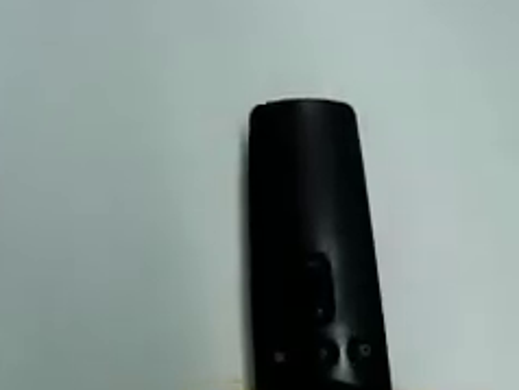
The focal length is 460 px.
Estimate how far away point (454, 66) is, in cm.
20.4
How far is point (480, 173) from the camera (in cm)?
17.9
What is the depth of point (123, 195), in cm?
17.3
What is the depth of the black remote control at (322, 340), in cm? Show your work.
Physical size: about 3.7 cm
Edge pixels: (254, 344), (385, 337)
Size in pixels = sqrt((385 - 254)^2 + (344 - 337)^2) = 131 px
Distance from the camera = focal length * physical size / size in pixels = 460 * 3.7 / 131 = 13.0 cm
